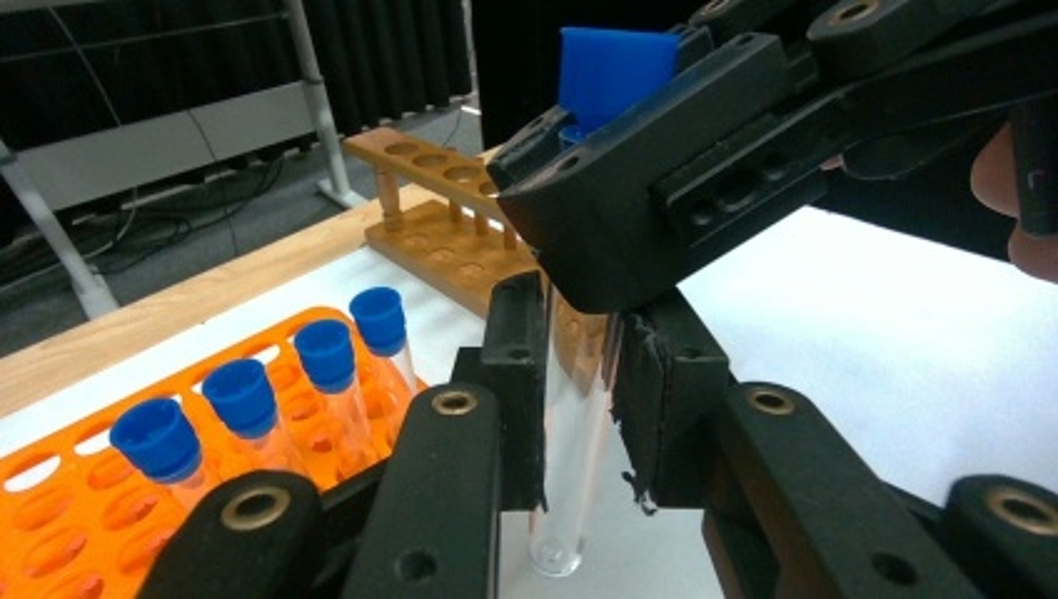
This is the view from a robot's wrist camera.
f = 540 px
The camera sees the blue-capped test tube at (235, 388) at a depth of 6 in.
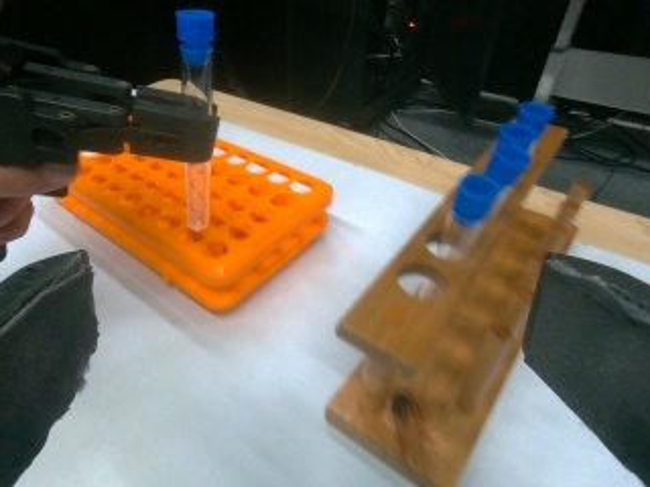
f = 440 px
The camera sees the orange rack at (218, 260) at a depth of 11 in.
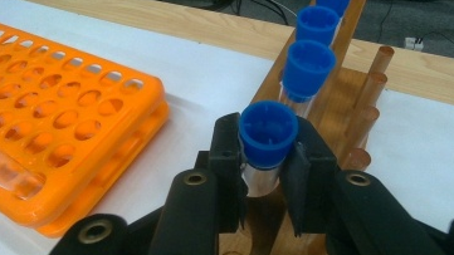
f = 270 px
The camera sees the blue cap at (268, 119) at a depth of 3 in.
